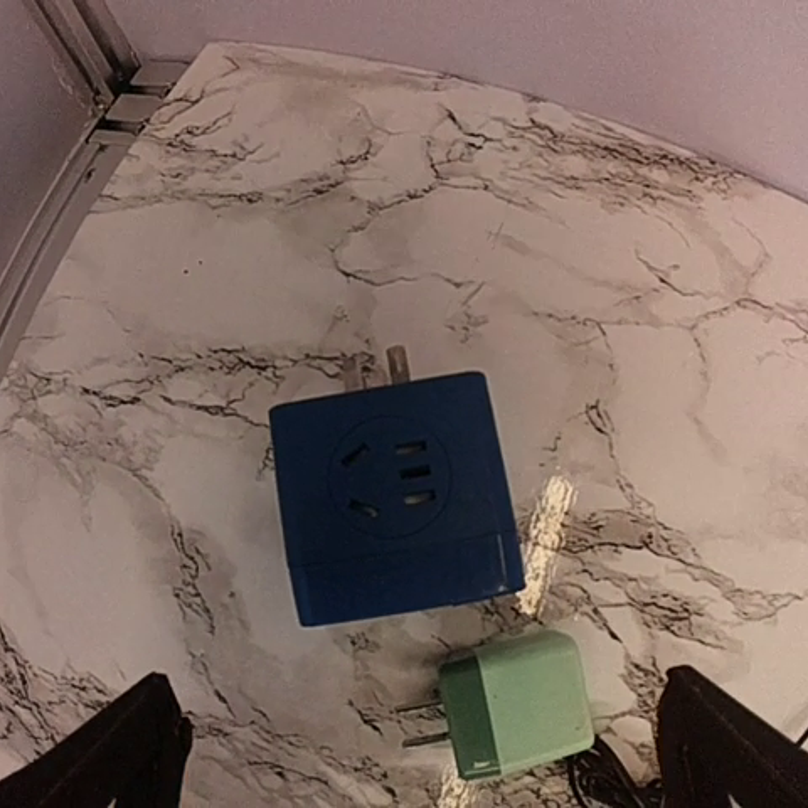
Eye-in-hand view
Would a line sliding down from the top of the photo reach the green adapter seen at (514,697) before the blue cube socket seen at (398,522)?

No.

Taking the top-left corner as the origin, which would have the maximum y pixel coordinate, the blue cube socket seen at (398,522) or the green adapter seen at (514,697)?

The green adapter.

